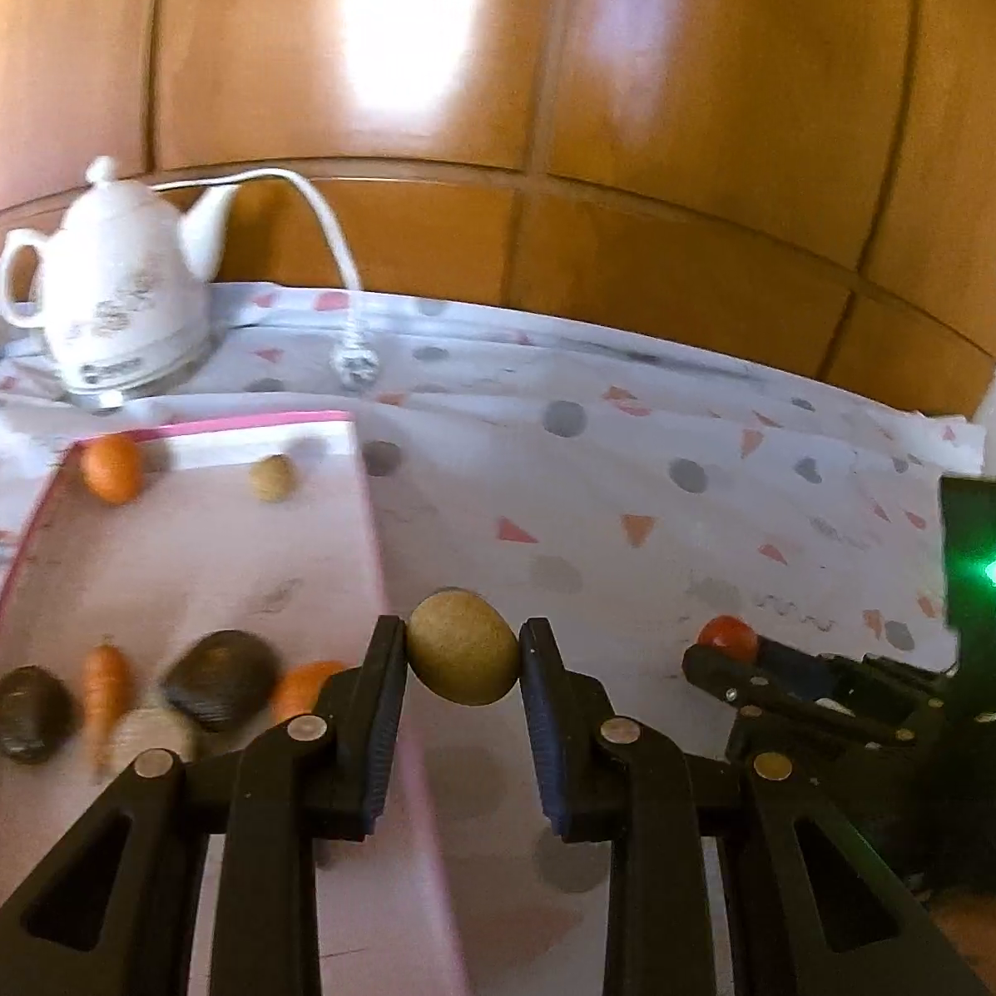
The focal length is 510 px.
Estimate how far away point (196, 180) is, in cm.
38.4
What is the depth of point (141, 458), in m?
0.256
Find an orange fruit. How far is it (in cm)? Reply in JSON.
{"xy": [111, 462], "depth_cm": 23.7}
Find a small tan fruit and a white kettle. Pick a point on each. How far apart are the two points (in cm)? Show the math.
Small tan fruit: at (462, 646), depth ≈ 11.0 cm
White kettle: at (129, 267), depth ≈ 28.7 cm
Difference in the image plane ≈ 31.1 cm
Depth difference = 28.7 − 11.0 = 17.7 cm
Distance = √(difference in the image plane² + depth difference²) = √(31.1² + 17.7²) = 35.8 cm
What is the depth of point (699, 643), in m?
0.200
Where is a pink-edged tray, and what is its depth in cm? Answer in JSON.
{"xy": [170, 567], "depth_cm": 22.7}
